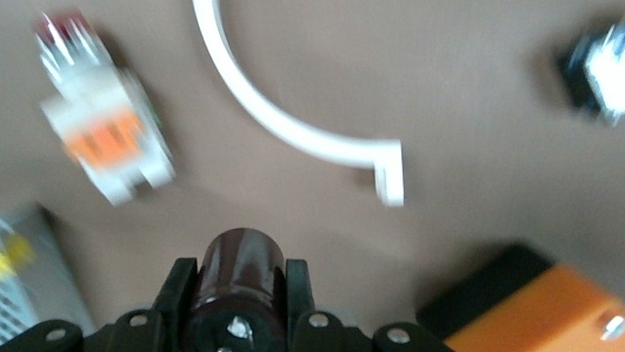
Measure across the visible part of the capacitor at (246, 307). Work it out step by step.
Actual size ≈ 2.6 cm
Opposite edges: (191, 307), (284, 307)
Size in the image = 284 − 191 = 93 px
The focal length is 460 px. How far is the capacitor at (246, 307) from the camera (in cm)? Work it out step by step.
Distance from the camera = focal length × actual size / size in the image = 460 × 2.6 / 93 = 12.9 cm
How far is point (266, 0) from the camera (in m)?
0.216
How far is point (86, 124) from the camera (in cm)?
19.7
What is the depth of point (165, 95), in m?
0.224
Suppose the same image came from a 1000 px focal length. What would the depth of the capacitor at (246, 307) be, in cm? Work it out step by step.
Distance from the camera = focal length × actual size / size in the image = 1000 × 2.6 / 93 = 28.0 cm
